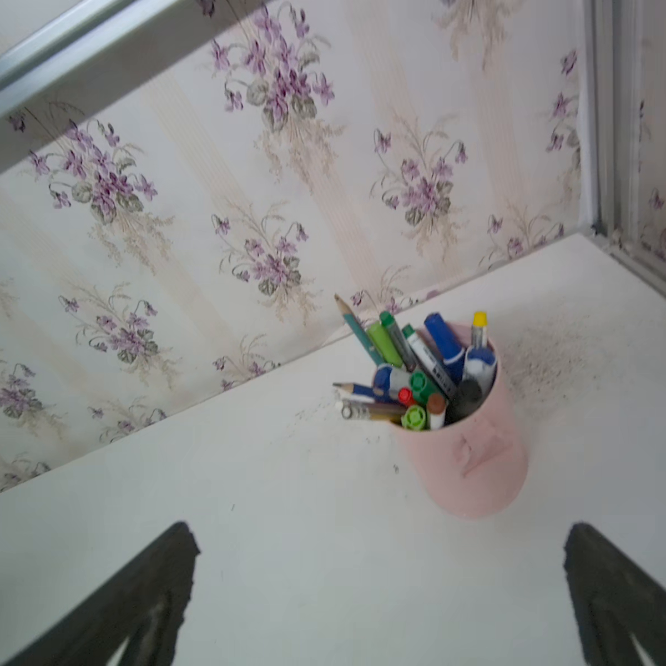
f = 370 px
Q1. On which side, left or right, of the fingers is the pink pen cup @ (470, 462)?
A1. right

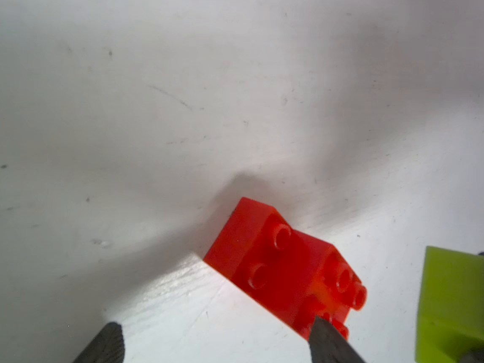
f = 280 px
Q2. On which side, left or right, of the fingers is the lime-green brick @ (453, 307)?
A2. right

